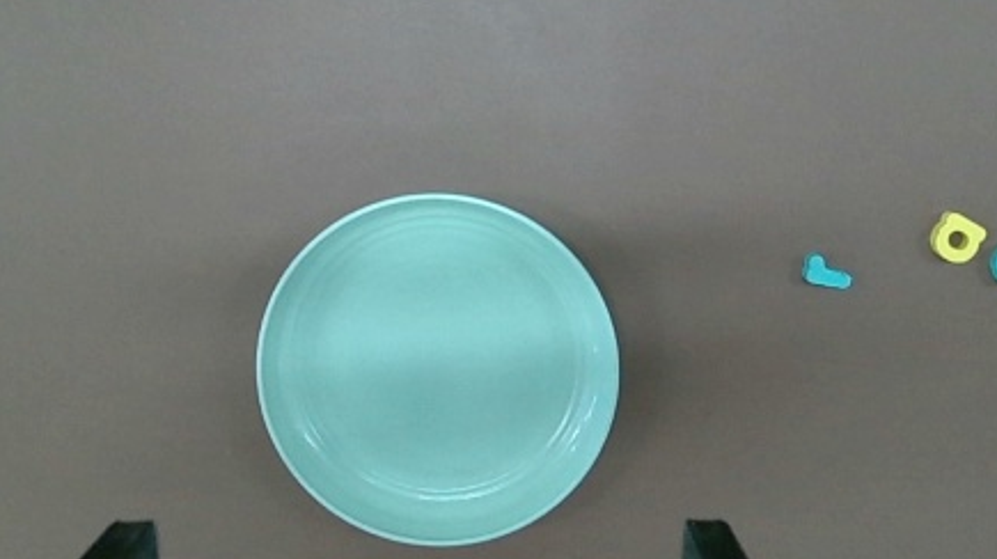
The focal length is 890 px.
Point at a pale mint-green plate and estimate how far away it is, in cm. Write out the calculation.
Pixel: (438, 360)
Opposite edges: (257, 369), (617, 369)
Apparent span = 617 − 257 = 360 px
Physical span ≈ 19.6 cm
Depth = focal length × physical span / apparent span = 890 × 19.6 / 360 = 48.5 cm
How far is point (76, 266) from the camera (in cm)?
50.4
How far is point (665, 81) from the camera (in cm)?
48.6
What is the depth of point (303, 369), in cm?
50.0
